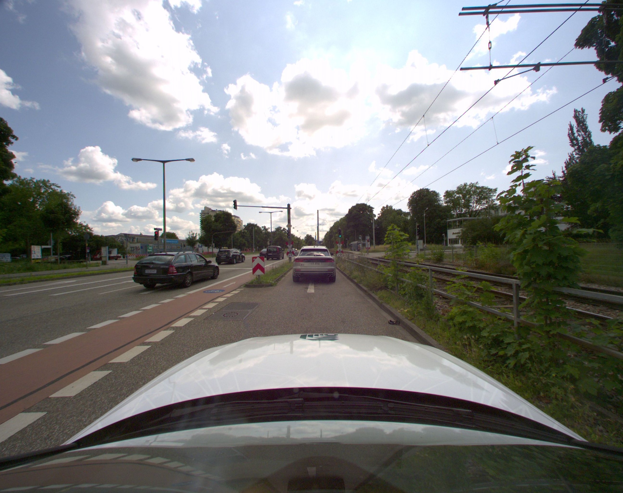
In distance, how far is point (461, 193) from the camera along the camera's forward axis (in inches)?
2724

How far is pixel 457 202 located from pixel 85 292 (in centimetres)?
7976

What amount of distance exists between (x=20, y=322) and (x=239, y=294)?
465cm

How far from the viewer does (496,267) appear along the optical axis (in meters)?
11.8

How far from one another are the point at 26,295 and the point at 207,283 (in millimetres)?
5606

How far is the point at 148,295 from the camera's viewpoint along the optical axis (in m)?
7.68

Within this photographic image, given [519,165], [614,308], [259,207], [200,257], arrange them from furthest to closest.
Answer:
1. [259,207]
2. [200,257]
3. [614,308]
4. [519,165]

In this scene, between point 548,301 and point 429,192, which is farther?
point 429,192

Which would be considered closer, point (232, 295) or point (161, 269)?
point (232, 295)

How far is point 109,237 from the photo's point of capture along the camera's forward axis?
58.6m

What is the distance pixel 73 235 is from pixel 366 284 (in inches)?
2780

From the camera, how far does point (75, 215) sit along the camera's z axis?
23967 millimetres

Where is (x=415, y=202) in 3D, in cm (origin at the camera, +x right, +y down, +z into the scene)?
(3035, -1272, 7089)

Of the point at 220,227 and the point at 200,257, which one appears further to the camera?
the point at 220,227

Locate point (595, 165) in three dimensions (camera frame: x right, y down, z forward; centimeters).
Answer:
(1289, -365, 1076)

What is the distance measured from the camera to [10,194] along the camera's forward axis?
1650cm

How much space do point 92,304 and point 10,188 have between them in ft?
62.4

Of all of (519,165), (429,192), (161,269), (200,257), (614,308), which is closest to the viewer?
(519,165)

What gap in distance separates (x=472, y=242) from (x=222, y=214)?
57.1 m

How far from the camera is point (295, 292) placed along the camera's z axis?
805 centimetres

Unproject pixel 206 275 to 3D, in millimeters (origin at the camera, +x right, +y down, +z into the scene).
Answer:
(-5228, 1438, 11113)

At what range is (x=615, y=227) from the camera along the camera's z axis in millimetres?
10415

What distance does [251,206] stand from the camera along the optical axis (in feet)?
73.7
